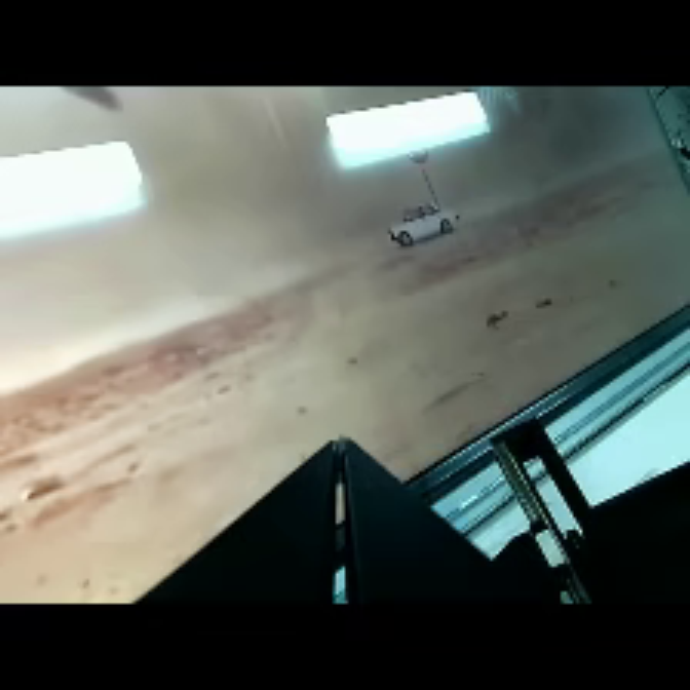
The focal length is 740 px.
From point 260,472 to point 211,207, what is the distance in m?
0.20

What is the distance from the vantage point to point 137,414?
1.568 ft

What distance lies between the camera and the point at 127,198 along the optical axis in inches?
20.08

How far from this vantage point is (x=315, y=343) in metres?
0.58

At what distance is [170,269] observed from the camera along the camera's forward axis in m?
0.52

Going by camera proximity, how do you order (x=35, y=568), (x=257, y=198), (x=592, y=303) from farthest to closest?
(x=592, y=303) → (x=257, y=198) → (x=35, y=568)

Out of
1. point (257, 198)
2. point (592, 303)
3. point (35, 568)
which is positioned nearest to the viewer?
point (35, 568)

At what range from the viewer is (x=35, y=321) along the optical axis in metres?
0.46

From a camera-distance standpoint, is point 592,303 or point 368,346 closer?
point 368,346

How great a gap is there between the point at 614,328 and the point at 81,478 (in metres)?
0.60

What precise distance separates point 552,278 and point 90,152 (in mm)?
480

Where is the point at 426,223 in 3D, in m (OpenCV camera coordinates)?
(0.096, -0.123, 0.678)

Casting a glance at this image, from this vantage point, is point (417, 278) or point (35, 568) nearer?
point (35, 568)

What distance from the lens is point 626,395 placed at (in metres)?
0.79

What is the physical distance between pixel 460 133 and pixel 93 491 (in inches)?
19.52

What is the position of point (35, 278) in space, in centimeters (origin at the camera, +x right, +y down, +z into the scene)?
(-17.9, -4.9, 46.1)

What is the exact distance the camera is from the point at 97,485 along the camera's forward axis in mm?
452

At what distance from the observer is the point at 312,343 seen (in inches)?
22.60

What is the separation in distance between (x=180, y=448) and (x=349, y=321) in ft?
0.60

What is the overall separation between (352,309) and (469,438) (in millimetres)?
158

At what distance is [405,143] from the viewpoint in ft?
2.24

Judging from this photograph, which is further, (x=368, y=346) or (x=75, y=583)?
(x=368, y=346)

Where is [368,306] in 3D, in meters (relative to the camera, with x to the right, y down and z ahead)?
(0.038, -0.042, 0.616)
